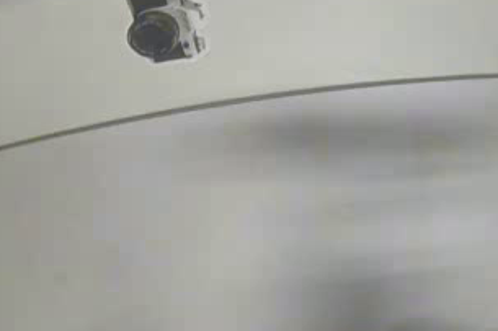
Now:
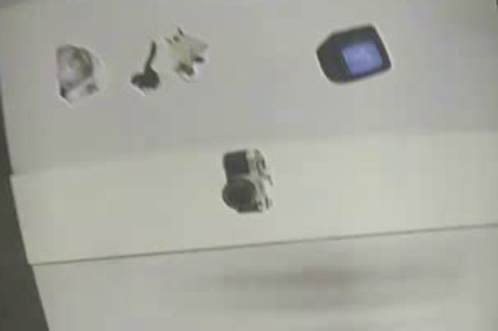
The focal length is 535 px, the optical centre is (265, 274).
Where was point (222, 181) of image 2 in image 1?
[128, 20]
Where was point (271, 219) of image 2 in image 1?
[208, 67]
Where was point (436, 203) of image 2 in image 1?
[458, 38]
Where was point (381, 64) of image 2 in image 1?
out of view
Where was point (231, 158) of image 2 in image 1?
out of view
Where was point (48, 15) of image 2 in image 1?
out of view
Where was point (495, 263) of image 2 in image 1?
out of view
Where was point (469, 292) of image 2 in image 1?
out of view
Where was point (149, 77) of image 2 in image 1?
out of view
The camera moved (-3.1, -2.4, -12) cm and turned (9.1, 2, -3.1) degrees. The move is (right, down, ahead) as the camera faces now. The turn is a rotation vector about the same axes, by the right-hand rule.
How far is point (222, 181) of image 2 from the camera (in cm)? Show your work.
Same point in image 1: (128, 20)
Lens distortion: too large to triangulate
Depth ≈ 33.0 cm
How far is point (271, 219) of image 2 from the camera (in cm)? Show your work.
Same point in image 1: (208, 67)
Lens distortion: too large to triangulate
Depth ≈ 33.7 cm
